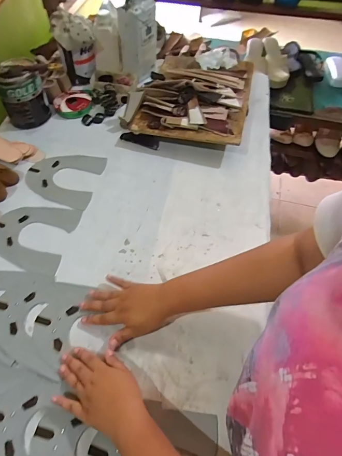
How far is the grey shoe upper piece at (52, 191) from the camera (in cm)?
67.2
